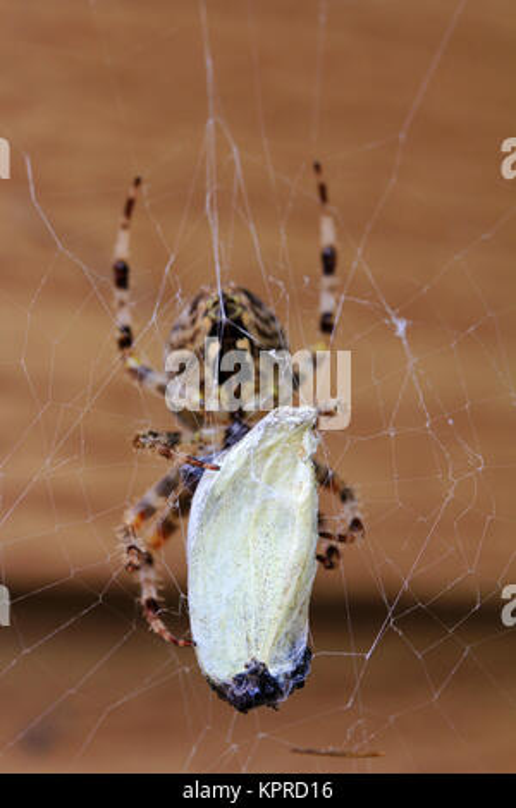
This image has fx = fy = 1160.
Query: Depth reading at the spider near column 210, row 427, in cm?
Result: 9.3
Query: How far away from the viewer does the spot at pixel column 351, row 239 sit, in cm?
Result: 10.3
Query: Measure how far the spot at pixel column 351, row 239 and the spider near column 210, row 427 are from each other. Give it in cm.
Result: 2.3
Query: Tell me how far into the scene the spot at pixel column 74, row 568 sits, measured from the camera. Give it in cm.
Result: 9.7
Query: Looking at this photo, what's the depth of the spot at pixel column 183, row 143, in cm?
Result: 9.8
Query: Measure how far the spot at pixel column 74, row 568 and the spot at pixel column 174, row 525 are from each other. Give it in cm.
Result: 0.9
